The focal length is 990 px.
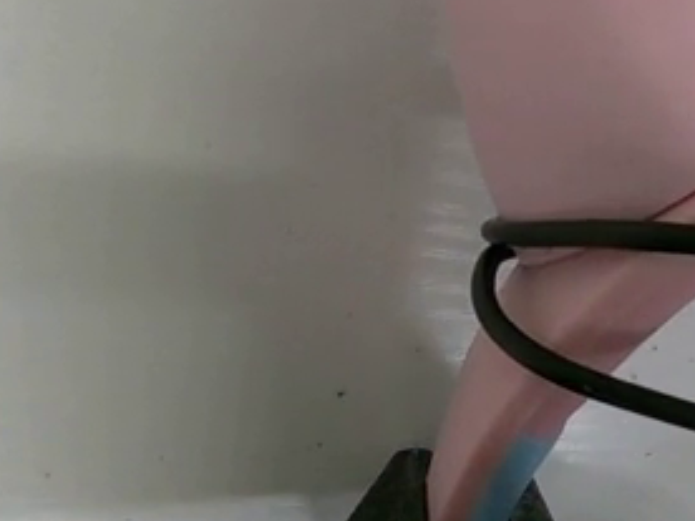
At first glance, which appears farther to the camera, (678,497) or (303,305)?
(678,497)

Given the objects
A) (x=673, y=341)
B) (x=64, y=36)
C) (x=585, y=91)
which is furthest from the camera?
(x=673, y=341)

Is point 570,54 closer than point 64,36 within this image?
Yes

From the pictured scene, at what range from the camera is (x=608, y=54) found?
86 millimetres

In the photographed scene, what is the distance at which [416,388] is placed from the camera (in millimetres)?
145

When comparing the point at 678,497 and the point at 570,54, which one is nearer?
the point at 570,54

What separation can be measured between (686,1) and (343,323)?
70 mm

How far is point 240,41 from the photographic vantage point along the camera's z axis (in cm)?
12.2

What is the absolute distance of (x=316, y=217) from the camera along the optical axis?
5.19 inches

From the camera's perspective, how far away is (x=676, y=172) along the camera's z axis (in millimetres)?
84

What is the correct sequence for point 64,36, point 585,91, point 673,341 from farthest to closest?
point 673,341 → point 64,36 → point 585,91

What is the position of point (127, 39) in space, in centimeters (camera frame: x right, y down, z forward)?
(-2.4, -2.4, 11.9)

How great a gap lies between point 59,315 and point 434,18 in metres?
0.059

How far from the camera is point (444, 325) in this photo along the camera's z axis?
0.143 metres

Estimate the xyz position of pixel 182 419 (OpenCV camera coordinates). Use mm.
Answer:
(-22, 22, 137)

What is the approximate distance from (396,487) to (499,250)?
42 millimetres

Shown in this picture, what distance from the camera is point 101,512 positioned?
0.139 meters

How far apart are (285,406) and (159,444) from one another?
1.7 centimetres

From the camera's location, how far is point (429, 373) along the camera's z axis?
0.475 feet

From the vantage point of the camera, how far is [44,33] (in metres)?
0.116

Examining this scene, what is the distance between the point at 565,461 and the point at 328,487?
40mm

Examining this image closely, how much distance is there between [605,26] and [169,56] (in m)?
0.054

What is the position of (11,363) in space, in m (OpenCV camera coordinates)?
(-0.041, 0.013, 0.128)
